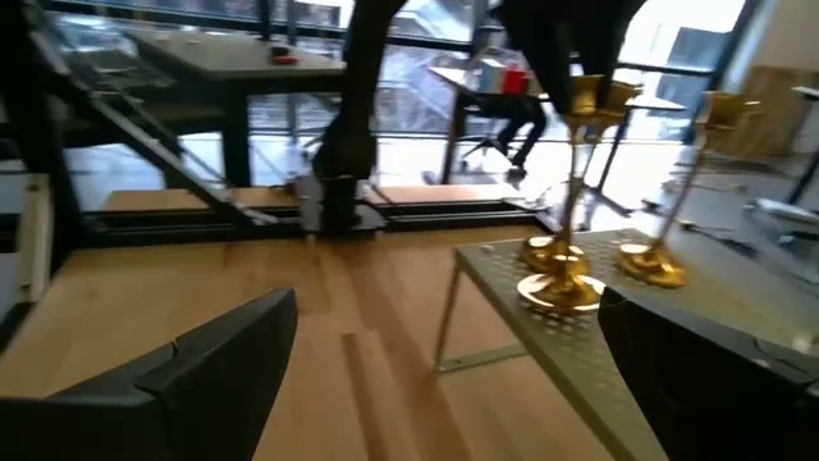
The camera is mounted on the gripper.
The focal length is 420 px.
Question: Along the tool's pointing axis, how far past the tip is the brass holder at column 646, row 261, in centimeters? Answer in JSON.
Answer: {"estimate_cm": 25.2}

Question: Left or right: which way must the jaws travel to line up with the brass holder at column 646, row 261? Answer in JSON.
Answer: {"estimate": "right"}

